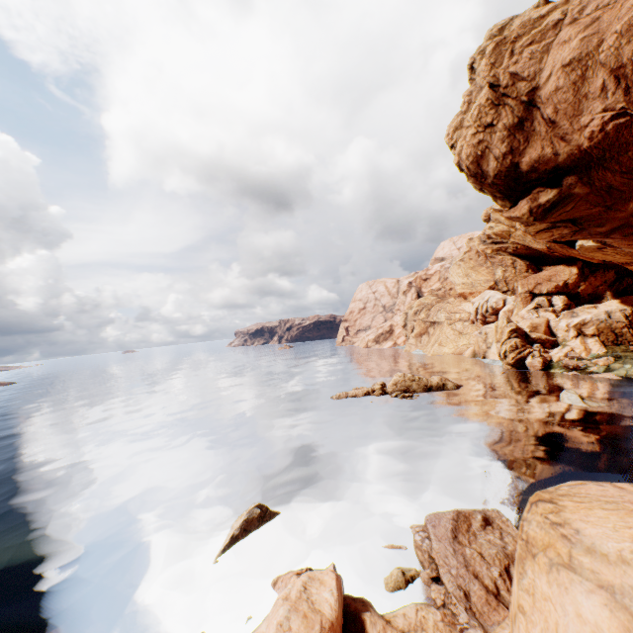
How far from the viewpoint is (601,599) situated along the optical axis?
3176mm

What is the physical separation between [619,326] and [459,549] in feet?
169

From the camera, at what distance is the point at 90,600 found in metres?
13.3

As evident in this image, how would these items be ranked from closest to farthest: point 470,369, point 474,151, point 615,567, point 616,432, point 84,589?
point 615,567 → point 84,589 → point 616,432 → point 474,151 → point 470,369

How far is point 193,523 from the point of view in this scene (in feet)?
59.1

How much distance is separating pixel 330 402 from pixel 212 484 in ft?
71.3

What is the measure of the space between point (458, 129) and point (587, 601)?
3856 centimetres

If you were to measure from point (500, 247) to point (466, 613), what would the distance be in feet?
235

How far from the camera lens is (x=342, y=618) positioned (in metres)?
5.56

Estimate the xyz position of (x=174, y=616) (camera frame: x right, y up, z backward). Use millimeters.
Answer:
(-5430, -11485, -12109)

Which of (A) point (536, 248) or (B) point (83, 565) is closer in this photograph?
(B) point (83, 565)

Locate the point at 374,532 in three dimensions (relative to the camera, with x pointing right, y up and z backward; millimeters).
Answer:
(2869, -10717, -15695)

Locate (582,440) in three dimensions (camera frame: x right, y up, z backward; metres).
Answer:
(19.55, -9.14, -23.30)

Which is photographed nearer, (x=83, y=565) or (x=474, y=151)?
(x=83, y=565)

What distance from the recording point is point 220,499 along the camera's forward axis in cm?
2030

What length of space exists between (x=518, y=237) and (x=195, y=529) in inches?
2787

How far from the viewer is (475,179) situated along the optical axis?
29.8 meters

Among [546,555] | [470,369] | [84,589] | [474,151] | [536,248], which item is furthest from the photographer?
[536,248]

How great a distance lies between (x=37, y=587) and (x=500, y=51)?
4441 cm

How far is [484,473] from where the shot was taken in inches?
794

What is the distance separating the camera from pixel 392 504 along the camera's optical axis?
701 inches

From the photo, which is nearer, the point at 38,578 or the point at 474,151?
the point at 38,578

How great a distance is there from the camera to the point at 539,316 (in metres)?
54.3
